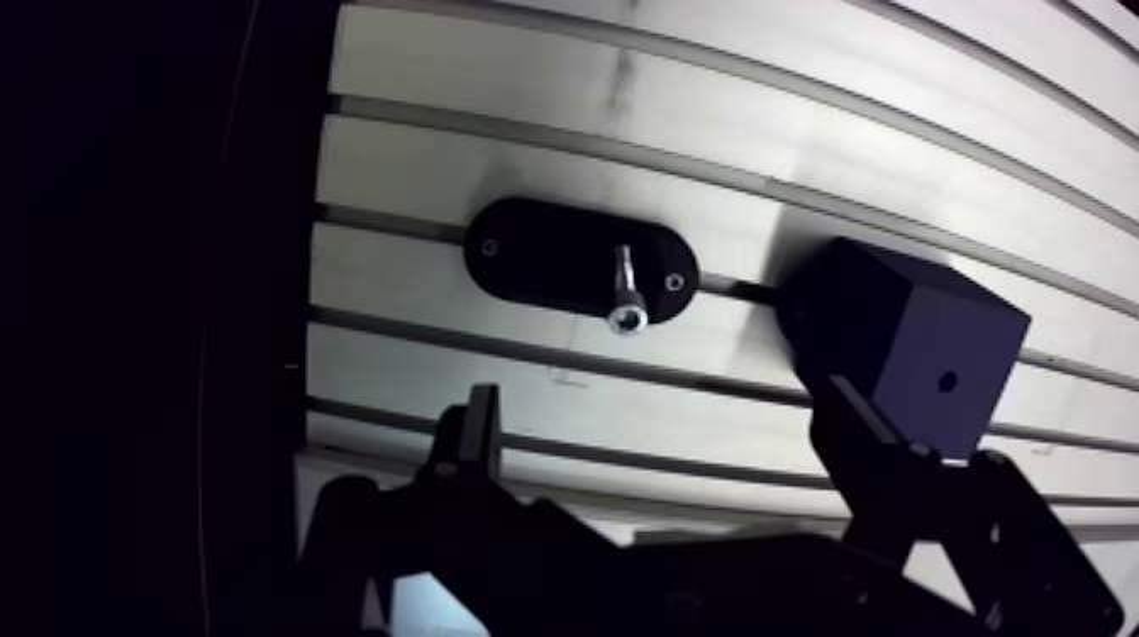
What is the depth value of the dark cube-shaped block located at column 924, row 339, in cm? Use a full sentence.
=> The dark cube-shaped block located at column 924, row 339 lies at roughly 23.0 cm from the camera.
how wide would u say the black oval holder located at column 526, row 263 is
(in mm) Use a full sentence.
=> Side to side, the width of the black oval holder located at column 526, row 263 is about 45 mm.
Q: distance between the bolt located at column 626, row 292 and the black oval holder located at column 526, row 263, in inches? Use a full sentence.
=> As the crow flies, the bolt located at column 626, row 292 to the black oval holder located at column 526, row 263 is 1.9 in.
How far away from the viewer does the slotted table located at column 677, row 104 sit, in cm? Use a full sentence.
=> In camera coordinates, the slotted table located at column 677, row 104 has a depth of 26.4 cm.
